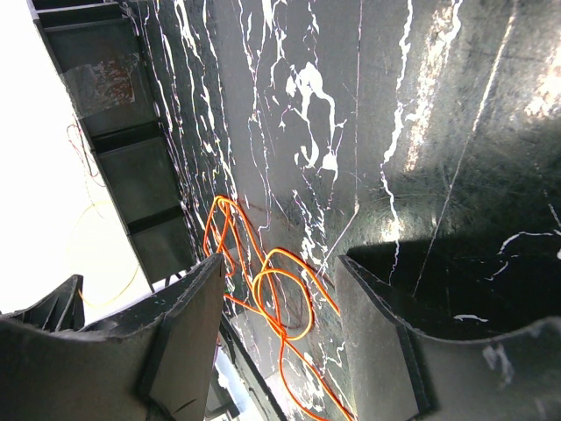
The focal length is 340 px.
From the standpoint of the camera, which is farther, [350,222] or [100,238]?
[100,238]

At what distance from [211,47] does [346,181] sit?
0.388 feet

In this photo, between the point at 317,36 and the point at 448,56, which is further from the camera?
the point at 317,36

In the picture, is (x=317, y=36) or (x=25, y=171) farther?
(x=25, y=171)

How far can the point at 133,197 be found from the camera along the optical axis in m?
0.413

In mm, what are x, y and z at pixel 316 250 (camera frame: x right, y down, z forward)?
(16, 18, 169)

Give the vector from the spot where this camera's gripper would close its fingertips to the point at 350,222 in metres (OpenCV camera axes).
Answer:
(0.028, -0.016, -0.015)

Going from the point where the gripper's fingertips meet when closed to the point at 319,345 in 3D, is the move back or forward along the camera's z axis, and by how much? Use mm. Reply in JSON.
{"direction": "forward", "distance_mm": 64}

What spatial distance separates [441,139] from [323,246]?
3.34 inches

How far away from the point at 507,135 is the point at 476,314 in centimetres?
5.2

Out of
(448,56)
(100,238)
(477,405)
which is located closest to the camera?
(477,405)

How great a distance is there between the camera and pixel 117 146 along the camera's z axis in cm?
37.1

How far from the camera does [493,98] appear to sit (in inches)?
2.80

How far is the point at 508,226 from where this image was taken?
0.079 m

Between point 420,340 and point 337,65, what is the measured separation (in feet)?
0.279

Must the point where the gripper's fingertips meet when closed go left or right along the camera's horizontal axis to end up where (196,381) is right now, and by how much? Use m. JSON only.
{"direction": "left", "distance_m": 0.024}

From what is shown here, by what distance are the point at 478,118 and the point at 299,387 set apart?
10.83 inches

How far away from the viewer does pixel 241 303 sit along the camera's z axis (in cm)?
36.4

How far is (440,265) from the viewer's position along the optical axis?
0.102m

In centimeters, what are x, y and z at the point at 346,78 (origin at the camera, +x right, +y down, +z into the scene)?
(2.0, -4.2, 10.7)

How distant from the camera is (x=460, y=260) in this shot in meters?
0.094

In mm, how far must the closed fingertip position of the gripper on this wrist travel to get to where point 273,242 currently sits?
67

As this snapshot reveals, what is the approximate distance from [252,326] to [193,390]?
275 mm

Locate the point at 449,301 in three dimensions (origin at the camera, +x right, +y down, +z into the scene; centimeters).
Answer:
(5.0, 2.6, 10.4)

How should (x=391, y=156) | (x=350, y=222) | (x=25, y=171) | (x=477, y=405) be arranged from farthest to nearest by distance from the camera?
(x=25, y=171) → (x=350, y=222) → (x=391, y=156) → (x=477, y=405)

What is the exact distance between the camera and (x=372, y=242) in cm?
12.7

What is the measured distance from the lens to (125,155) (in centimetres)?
37.8
